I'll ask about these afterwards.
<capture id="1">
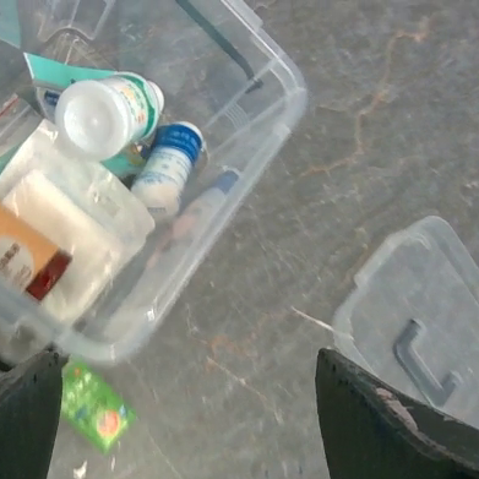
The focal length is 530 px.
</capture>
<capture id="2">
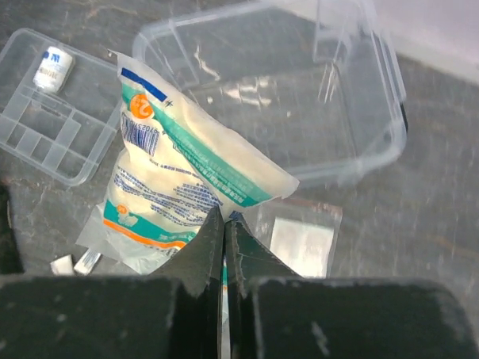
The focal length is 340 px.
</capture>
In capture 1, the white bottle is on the left.
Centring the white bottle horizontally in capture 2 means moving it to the right.
